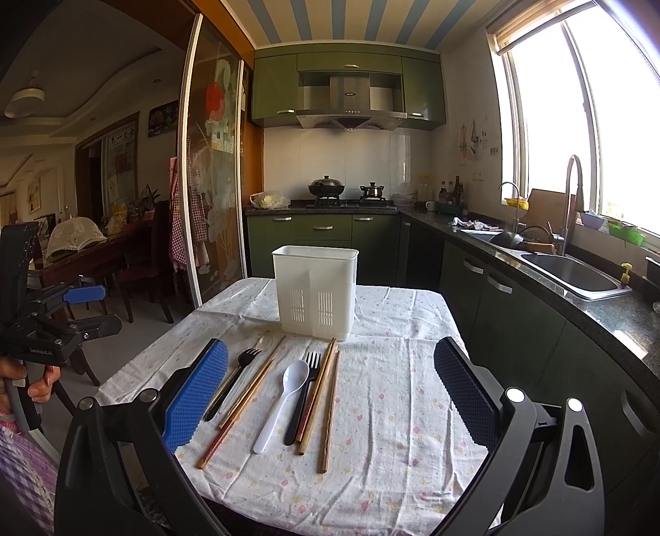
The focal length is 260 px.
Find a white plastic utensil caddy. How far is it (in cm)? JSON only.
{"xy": [314, 280], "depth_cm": 41.9}
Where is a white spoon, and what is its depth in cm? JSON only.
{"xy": [296, 373], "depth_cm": 36.0}
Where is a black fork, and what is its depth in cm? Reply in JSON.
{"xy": [312, 360], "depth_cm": 39.3}
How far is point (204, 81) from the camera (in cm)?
108.2
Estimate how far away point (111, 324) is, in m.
0.156
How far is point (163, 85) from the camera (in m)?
1.960
